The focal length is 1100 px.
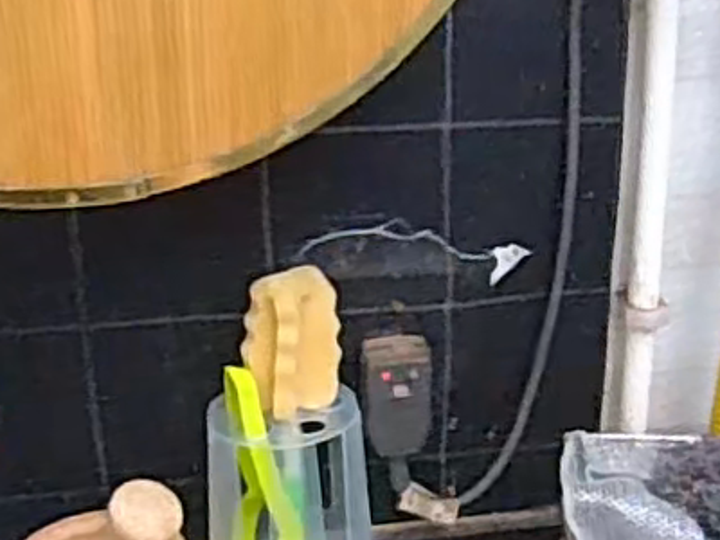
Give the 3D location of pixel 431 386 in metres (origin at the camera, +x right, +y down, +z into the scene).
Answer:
(0.044, 0.071, 0.678)

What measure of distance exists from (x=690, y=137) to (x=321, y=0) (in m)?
0.283

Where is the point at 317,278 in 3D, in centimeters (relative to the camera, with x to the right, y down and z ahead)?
(-2.4, 0.5, 64.8)

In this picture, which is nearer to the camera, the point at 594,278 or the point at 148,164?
the point at 148,164

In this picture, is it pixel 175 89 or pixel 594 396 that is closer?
pixel 175 89

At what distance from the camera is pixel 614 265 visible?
2.299 ft

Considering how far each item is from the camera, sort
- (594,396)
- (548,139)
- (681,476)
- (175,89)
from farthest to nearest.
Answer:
1. (594,396)
2. (548,139)
3. (681,476)
4. (175,89)

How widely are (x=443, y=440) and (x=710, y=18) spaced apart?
1.035 feet

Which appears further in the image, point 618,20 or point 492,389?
point 492,389

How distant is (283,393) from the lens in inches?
24.48

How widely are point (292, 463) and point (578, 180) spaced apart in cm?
24.2

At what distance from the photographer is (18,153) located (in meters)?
0.486

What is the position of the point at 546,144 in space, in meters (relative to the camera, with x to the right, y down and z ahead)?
(0.113, -0.076, 0.662)

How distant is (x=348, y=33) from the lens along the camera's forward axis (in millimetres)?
524

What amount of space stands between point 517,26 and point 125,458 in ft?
1.194

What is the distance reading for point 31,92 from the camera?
0.482 meters

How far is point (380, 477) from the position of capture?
70.3cm

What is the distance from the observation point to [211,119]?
518 mm

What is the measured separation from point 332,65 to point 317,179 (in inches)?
5.42

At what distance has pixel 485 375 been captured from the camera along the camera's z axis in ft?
2.344

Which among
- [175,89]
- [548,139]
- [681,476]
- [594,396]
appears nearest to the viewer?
[175,89]

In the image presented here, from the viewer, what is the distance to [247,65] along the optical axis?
515 millimetres

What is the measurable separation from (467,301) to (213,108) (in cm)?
24.1
